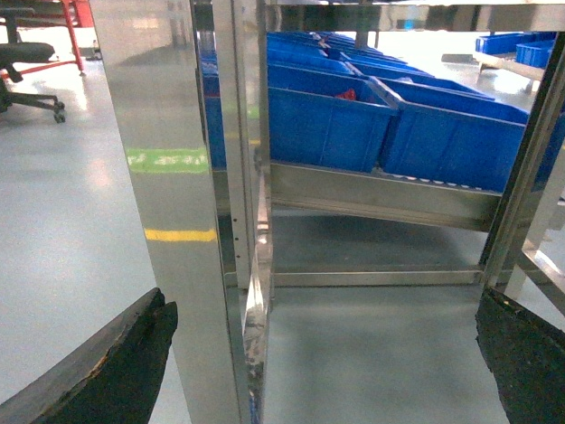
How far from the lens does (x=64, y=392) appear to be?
6.3 centimetres

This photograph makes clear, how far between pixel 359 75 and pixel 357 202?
0.485 meters

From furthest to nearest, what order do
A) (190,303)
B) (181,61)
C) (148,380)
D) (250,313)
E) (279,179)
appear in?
(279,179) > (250,313) > (190,303) > (181,61) > (148,380)

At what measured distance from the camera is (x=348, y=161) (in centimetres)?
85.4

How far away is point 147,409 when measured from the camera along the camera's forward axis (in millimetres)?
86

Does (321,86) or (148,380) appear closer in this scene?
(148,380)

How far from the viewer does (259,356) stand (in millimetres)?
524

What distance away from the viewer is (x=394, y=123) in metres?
0.835

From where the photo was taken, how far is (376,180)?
2.698ft

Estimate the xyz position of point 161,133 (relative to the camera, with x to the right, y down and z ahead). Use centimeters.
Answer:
(-5.1, -3.3, 15.5)

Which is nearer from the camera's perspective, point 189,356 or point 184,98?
point 184,98

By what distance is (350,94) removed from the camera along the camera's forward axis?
104.4 centimetres

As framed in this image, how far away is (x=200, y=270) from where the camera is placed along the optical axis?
183mm

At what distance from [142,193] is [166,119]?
0.125ft

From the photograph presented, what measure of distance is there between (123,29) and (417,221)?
0.840 metres

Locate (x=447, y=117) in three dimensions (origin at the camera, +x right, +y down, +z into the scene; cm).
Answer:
(36.9, -21.1, 80.5)

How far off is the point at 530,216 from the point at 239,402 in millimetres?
751

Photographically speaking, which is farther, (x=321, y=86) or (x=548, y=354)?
(x=321, y=86)

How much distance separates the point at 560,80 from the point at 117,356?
847 millimetres

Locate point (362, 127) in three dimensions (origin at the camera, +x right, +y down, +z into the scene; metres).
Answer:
(0.179, -0.189, 0.814)

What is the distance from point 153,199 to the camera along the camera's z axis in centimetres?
17.0

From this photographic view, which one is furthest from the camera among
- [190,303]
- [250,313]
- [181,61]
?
[250,313]

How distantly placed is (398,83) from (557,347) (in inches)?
44.57
